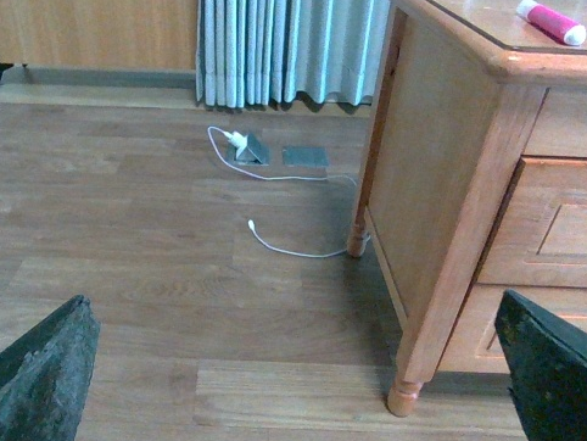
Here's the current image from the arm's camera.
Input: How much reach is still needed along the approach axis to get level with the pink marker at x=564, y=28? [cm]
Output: About 33.9 cm
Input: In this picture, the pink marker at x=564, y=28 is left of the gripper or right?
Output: Right
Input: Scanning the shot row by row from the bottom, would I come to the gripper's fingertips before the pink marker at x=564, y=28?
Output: Yes
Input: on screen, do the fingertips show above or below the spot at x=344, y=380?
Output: Above
